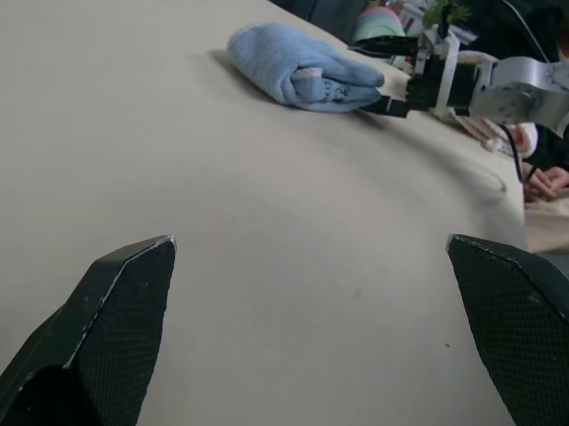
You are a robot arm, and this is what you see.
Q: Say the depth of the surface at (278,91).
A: Close to 390 mm.
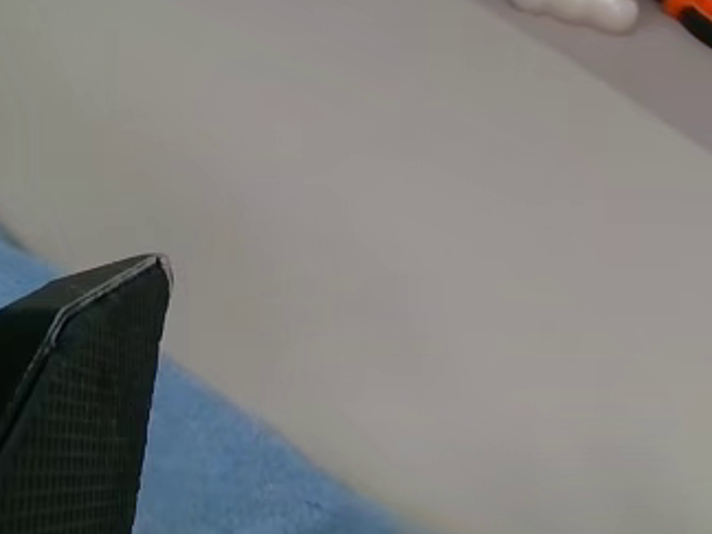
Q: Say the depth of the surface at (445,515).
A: Close to 229 mm.
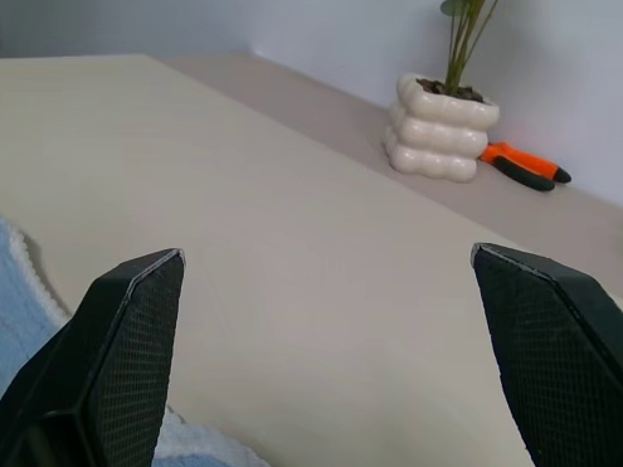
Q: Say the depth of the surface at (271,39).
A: Close to 763 mm.
